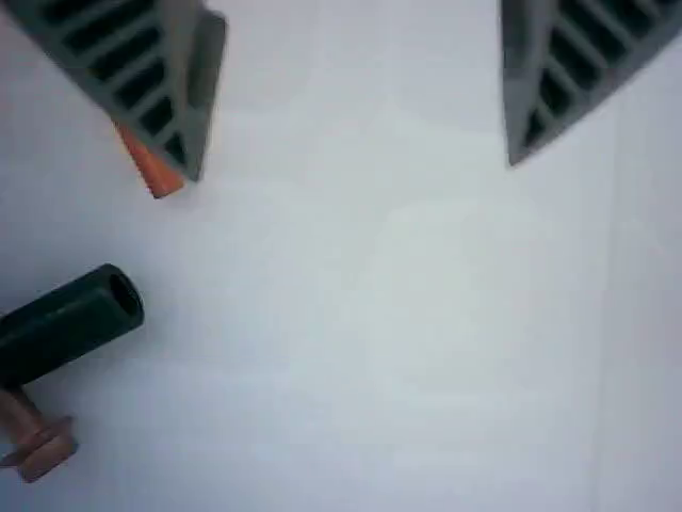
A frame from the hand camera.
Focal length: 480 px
[INFO] range to the spot at (304,380) (metres): 0.262
[INFO] the spot at (272,54) distance to camera (metres): 0.294
[INFO] the spot at (276,98) depth from viewpoint (metres): 0.292
